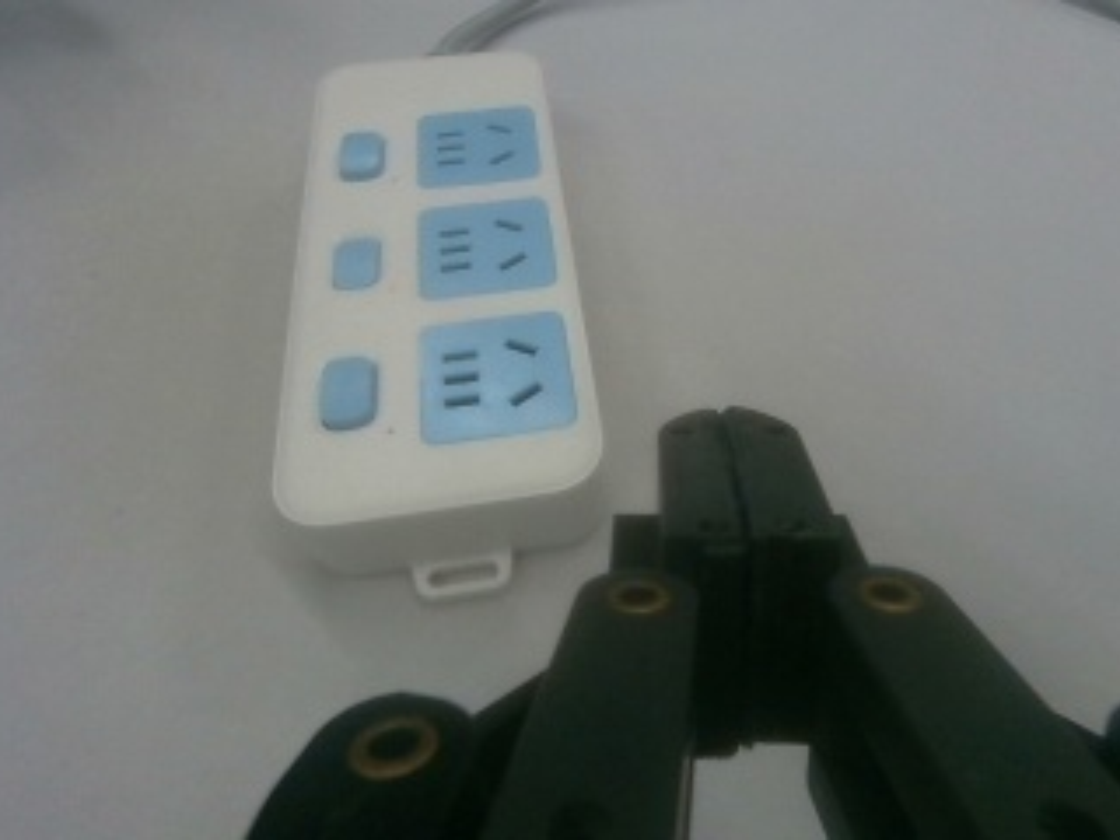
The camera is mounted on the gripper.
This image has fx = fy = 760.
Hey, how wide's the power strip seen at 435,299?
7.1 centimeters
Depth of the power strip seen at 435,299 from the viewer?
18.6 centimeters
